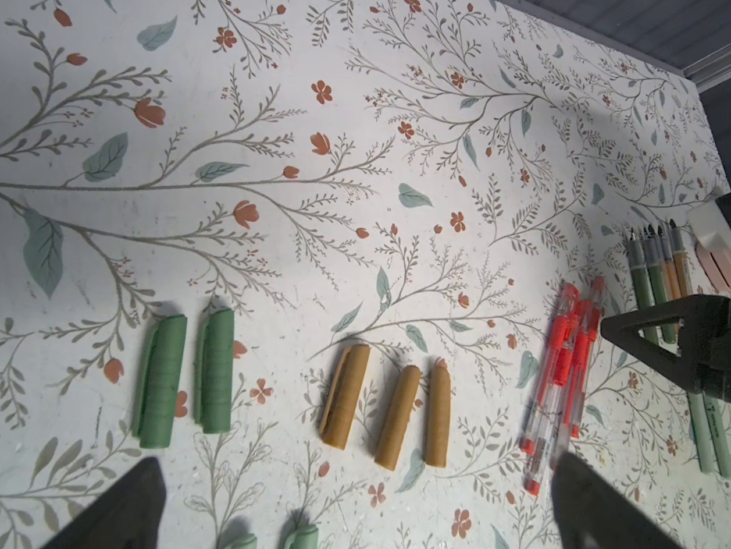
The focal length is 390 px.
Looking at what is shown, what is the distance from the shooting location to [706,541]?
401mm

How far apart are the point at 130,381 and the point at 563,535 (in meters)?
0.185

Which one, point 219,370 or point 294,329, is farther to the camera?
point 294,329

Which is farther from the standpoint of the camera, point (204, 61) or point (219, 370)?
point (204, 61)

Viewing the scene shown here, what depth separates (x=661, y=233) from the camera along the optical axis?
0.468 m

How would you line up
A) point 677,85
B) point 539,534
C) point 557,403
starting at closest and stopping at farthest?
point 539,534
point 557,403
point 677,85

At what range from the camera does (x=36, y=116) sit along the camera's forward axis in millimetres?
187

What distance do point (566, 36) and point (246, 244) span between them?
18.74 inches

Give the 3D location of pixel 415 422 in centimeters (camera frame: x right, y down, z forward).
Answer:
(3.2, 9.0, 26.3)

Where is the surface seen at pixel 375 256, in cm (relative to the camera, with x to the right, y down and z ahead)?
(0.7, -1.2, 27.2)

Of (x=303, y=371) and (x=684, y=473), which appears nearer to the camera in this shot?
(x=303, y=371)

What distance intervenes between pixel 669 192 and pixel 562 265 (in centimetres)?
27.2

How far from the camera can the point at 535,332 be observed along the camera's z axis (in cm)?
34.0

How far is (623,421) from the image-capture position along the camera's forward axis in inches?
14.71

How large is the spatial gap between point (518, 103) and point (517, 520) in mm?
345

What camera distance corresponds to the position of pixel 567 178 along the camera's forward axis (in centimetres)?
41.0

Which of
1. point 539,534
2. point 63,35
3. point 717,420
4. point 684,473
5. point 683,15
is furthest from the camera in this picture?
point 683,15

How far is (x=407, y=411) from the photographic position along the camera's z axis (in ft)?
0.799

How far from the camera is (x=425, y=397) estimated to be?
271mm

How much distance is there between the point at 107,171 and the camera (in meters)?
0.199

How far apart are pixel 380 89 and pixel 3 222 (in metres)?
0.249

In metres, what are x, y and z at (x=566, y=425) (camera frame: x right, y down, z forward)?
(0.161, 0.113, 0.327)

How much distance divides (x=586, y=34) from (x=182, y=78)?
0.537 meters
